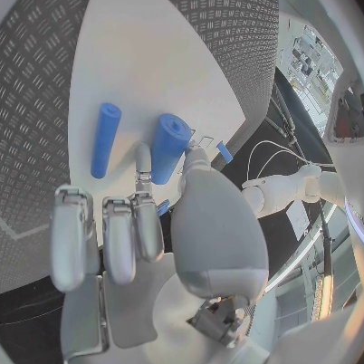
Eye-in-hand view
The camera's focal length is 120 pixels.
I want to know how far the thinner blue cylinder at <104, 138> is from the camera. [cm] 7.2 cm
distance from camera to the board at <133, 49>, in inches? 2.1 in
